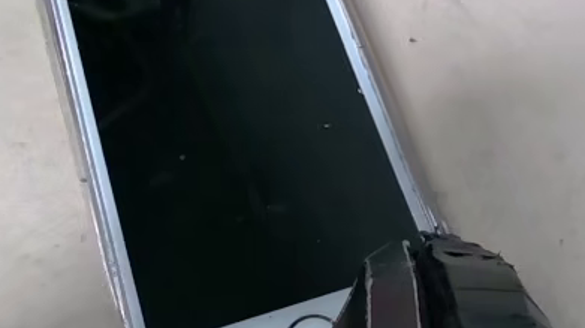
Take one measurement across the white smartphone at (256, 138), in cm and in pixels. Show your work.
Actual span ≈ 5.7 cm
Edge pixels: (87, 183), (385, 105)
Span in pixels = √((385 - 87)² + (183 - 105)²) = 308 px
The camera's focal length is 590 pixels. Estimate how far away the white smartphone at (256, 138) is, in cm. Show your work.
Depth = focal length · actual span / span in pixels = 590 · 5.7 / 308 = 10.9 cm
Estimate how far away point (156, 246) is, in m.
0.101
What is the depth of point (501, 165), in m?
0.113
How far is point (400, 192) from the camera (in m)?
0.110
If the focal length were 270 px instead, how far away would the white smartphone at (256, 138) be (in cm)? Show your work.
Depth = focal length · actual span / span in pixels = 270 · 5.7 / 308 = 5.0 cm
